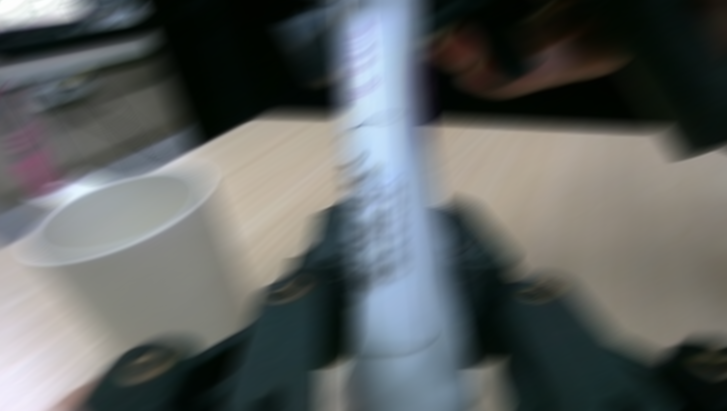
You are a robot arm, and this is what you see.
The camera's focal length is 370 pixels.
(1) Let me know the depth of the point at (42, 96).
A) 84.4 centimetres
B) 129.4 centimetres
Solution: B)
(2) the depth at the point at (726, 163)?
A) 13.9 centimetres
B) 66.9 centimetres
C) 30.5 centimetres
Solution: C)
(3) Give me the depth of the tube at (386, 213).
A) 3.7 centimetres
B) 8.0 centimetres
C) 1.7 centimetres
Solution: B)
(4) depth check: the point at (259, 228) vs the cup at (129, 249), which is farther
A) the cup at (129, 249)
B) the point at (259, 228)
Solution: B)
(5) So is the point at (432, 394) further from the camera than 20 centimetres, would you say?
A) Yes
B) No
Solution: B)
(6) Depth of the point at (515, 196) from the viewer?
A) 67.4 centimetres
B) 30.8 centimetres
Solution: B)
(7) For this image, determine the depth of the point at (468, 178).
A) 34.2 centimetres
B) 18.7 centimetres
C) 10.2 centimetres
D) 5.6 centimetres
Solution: A)
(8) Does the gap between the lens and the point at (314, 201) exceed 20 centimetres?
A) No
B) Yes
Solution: B)
